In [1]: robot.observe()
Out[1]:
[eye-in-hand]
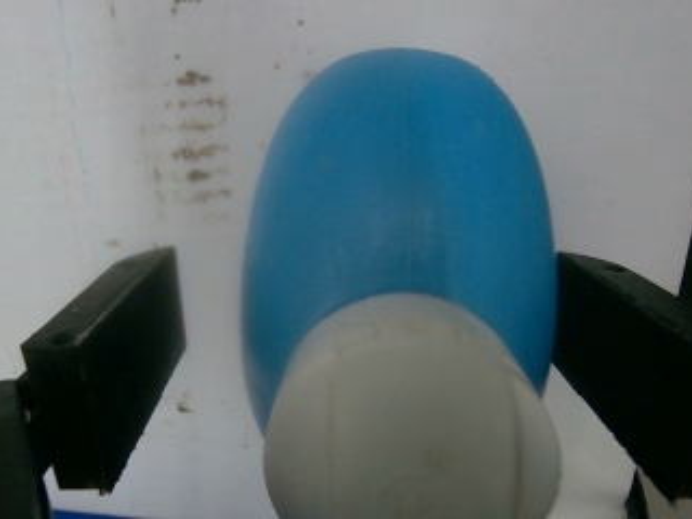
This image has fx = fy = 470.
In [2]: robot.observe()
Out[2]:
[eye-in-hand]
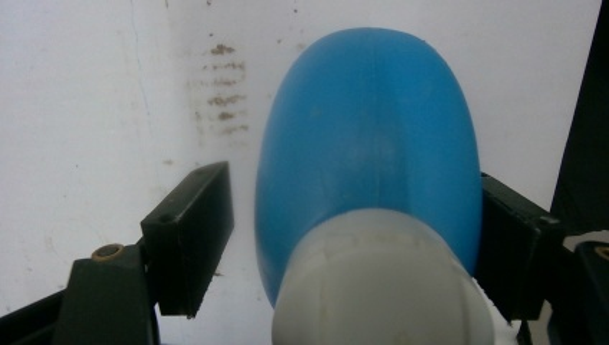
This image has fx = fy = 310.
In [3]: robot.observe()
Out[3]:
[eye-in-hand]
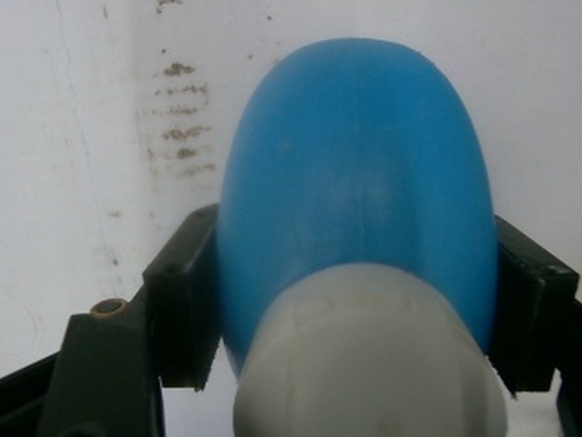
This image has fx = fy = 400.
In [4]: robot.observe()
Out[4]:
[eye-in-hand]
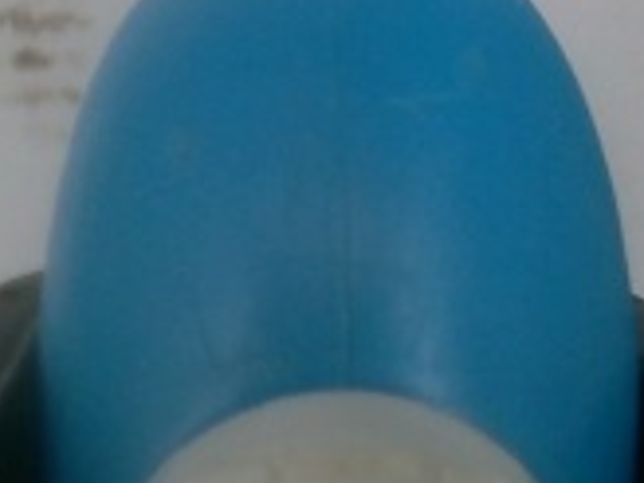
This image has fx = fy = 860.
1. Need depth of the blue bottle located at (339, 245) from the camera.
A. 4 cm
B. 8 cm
B
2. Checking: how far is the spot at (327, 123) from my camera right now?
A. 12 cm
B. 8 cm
B
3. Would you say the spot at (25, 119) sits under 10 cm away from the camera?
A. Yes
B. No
B
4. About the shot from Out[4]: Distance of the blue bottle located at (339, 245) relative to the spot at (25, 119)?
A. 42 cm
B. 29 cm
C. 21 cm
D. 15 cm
C
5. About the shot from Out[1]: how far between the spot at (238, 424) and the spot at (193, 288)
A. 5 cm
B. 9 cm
B
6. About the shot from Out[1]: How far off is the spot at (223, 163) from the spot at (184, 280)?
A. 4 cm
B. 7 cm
B
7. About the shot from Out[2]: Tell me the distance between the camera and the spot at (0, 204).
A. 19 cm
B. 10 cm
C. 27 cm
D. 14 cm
C
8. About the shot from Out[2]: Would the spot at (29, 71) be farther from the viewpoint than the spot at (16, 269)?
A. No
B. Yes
A
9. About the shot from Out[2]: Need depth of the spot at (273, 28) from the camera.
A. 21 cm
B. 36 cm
A
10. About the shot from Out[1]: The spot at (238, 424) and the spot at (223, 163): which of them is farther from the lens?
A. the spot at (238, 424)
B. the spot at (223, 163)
A
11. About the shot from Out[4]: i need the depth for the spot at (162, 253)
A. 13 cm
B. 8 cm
B
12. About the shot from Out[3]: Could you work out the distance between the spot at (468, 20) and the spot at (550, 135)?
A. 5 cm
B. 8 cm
B
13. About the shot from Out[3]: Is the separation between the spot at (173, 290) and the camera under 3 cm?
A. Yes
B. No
B
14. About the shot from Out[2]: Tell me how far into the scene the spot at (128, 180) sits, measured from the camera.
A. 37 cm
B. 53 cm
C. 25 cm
C
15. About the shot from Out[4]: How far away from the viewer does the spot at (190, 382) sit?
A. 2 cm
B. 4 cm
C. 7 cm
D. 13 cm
C
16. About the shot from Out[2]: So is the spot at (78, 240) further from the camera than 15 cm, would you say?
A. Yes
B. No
A
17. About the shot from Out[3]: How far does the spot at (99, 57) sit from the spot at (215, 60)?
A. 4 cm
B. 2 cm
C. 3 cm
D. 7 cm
D
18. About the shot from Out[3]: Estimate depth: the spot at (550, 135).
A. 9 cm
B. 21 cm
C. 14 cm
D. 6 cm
B
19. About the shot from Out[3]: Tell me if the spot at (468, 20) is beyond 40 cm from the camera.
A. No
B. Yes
A
